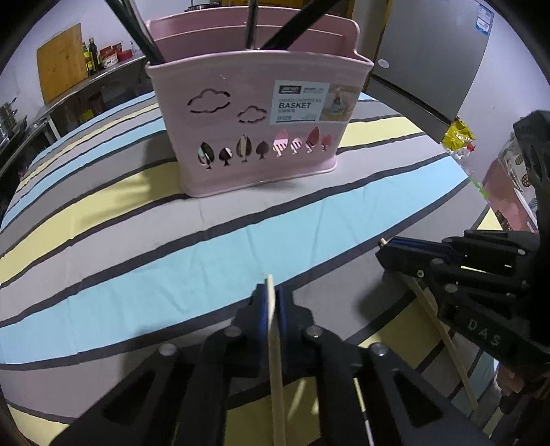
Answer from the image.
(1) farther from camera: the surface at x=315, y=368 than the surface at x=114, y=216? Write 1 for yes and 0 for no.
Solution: 0
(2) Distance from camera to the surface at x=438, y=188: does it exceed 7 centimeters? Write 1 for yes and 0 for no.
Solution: 1
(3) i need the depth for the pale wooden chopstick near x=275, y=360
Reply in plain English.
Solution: Roughly 9.9 centimeters from the viewpoint.
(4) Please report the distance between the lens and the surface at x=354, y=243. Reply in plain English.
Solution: The camera is 14.4 centimeters from the surface at x=354, y=243.
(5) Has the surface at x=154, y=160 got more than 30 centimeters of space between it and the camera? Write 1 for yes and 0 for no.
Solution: 0
